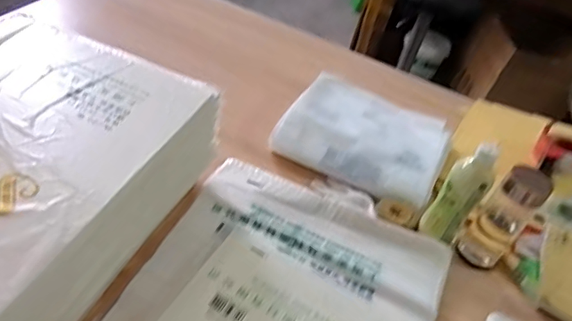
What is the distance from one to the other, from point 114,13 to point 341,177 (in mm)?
845

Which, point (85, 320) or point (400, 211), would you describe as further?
point (400, 211)

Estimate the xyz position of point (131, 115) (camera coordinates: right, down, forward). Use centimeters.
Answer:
(-22.1, -6.5, 70.3)

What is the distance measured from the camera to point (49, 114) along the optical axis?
2.169ft

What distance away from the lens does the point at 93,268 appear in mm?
612

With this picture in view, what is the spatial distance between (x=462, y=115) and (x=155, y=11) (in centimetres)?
87.2

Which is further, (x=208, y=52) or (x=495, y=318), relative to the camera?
(x=208, y=52)

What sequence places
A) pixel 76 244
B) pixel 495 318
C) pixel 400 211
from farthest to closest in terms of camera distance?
pixel 400 211 > pixel 495 318 > pixel 76 244

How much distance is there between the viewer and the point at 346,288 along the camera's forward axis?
2.598 ft

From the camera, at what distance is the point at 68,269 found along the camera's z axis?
539 millimetres

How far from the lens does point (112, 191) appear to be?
0.588 metres

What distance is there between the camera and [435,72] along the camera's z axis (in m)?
2.829

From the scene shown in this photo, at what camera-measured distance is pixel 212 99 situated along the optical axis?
0.775 meters

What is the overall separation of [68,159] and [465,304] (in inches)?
24.64

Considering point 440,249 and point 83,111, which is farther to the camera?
point 440,249

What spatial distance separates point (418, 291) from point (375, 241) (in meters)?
0.099

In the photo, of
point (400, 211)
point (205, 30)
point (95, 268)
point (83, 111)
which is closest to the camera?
point (95, 268)

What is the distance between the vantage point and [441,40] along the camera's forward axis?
2742 millimetres

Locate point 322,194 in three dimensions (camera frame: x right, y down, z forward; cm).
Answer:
(6.1, 6.0, 91.6)

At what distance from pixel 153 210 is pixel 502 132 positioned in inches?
32.33

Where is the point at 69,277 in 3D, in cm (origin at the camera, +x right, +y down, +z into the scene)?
(-24.7, 13.3, 55.3)

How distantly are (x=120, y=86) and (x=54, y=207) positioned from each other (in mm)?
249

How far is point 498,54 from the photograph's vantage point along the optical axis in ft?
8.054
